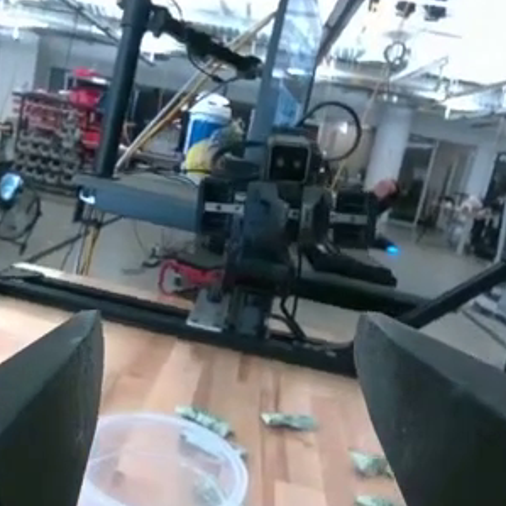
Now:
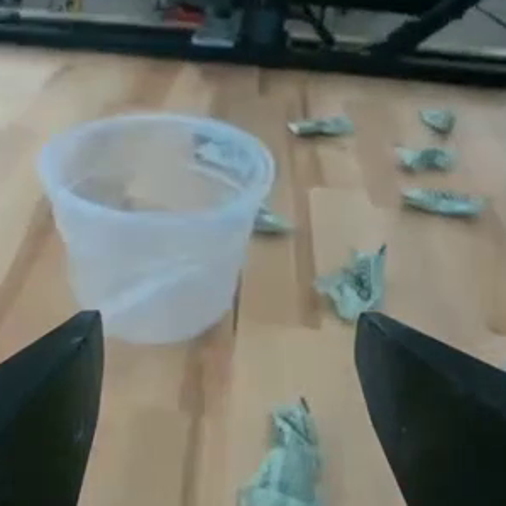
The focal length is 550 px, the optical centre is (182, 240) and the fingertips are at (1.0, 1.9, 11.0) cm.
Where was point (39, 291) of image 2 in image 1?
out of view
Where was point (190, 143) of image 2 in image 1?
[183, 439]
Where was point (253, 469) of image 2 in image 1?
out of view
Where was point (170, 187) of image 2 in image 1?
[158, 471]
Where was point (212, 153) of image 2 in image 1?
[199, 451]
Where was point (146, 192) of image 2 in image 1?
[135, 472]
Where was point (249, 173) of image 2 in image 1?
[229, 484]
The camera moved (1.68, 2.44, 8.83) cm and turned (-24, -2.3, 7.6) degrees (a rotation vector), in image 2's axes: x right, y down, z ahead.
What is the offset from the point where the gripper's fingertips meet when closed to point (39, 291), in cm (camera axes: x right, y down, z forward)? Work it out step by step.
Same point in image 1: out of view, so can't triangulate
Depth by eye ~ 28.5 cm
Right of the camera = (x - centre x) * depth / focal length = (39 - 182) * 28.5 / 550 = -7.4 cm
Down from the camera = (y - centre y) * depth / focal length = (291 - 240) * 28.5 / 550 = 2.6 cm
Offset = (right, down, depth) - fingertips = (-7.4, 2.6, 28.5) - (1.0, 1.9, 11.0) = (-8.4, 0.7, 17.5) cm
Between the fingers? no
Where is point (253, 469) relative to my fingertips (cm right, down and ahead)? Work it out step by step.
Same point in image 1: out of view, so can't triangulate
Depth by eye ~ 21.0 cm
Right of the camera = (x - centre x) * depth / focal length = (253 - 182) * 21.0 / 550 = 2.7 cm
Down from the camera = (y - centre y) * depth / focal length = (469 - 240) * 21.0 / 550 = 8.7 cm
Offset = (right, down, depth) - fingertips = (2.7, 8.7, 21.0) - (1.0, 1.9, 11.0) = (1.7, 6.8, 10.0) cm
Between the fingers? no
